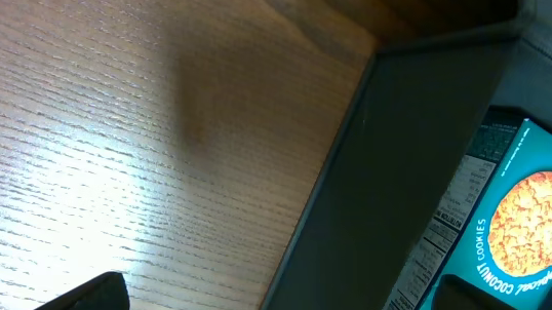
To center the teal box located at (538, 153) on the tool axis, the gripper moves 12.7 cm to the right and 1.0 cm up.
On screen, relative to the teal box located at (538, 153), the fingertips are lower.
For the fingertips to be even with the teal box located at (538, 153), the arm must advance 7.7 cm.
